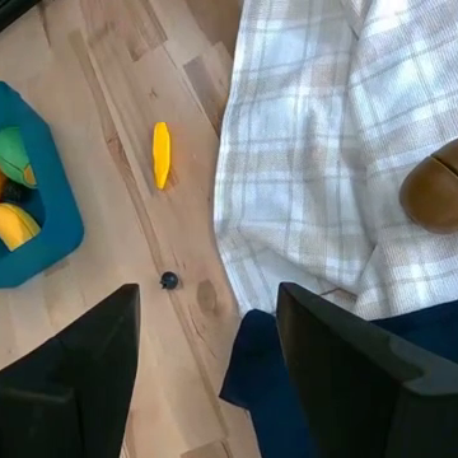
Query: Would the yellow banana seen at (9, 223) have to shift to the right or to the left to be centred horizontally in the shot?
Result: right
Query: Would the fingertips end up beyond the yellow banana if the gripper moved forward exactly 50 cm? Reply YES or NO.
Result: YES
